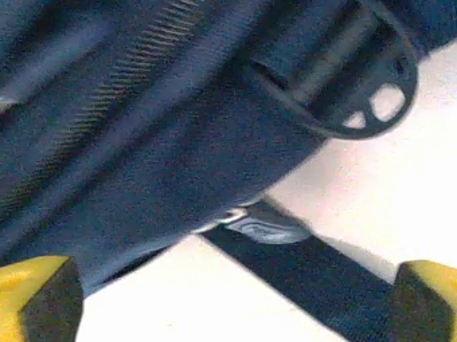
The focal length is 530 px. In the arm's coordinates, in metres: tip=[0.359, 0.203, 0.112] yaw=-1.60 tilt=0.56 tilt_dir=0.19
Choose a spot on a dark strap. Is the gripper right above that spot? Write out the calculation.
Dark strap: pixel (319, 276)
Where the gripper would land: (266, 217)
Error right in the picture ≈ 0.018 m
Error up in the picture ≈ -0.022 m
Picture right, in the arm's axes = (cos(yaw), sin(yaw)) = (cos(-1.60), sin(-1.60)) = (-0.029, -1.000)
Picture up, in the arm's axes = (-sin(yaw), cos(yaw)) = (1.000, -0.029)
Move = error right × picture right + error up × picture up = 0.018 × (-0.029, -1.000) + (-0.022) × (1.000, -0.029) = (-0.023, -0.017) m
Target = tip + move = (0.359, 0.203) + (-0.023, -0.017) = (0.336, 0.186) m
Distance to move = √((-0.023)² + (-0.017)²) = 0.029 m
Lined up (within 0.02 m)? 0.029 ≥ 0.02, so no
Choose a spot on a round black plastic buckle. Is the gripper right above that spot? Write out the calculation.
Round black plastic buckle: pixel (346, 89)
Where the gripper would land: (266, 217)
Error right in the picture ≈ 0.022 m
Error up in the picture ≈ 0.038 m
Picture right, in the arm's axes = (cos(yaw), sin(yaw)) = (cos(-1.60), sin(-1.60)) = (-0.029, -1.000)
Picture up, in the arm's axes = (-sin(yaw), cos(yaw)) = (1.000, -0.029)
Move = error right × picture right + error up × picture up = 0.022 × (-0.029, -1.000) + 0.038 × (1.000, -0.029) = (0.037, -0.023) m
Target = tip + move = (0.359, 0.203) + (0.037, -0.023) = (0.396, 0.180) m
Distance to move = √(0.037² + (-0.023)²) = 0.044 m
Lined up (within 0.02 m)? 0.044 ≥ 0.02, so no
